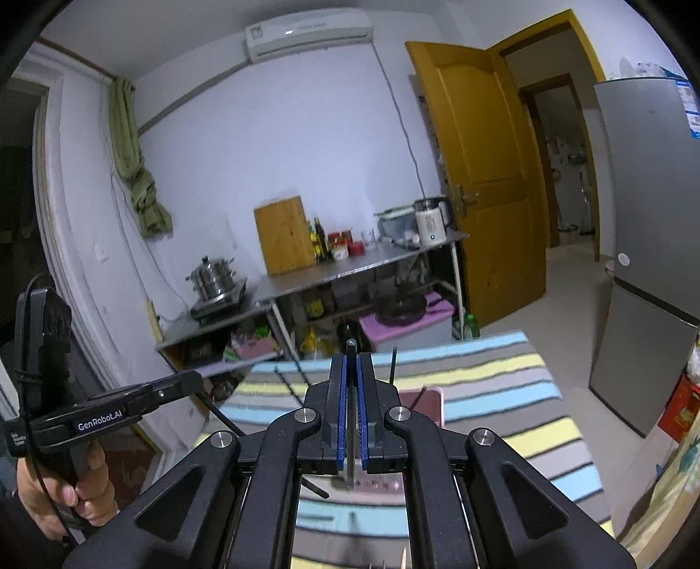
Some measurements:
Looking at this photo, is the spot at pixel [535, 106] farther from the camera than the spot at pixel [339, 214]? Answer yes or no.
yes
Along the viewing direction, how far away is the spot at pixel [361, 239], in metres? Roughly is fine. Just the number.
1.7
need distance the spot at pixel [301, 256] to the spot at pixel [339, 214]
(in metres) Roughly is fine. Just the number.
0.4
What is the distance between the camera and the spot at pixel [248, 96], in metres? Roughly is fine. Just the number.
1.3
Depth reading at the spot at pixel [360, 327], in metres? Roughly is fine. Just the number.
1.8
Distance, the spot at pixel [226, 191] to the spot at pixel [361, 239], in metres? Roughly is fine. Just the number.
0.9
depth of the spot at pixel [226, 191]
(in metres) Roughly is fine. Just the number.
1.5
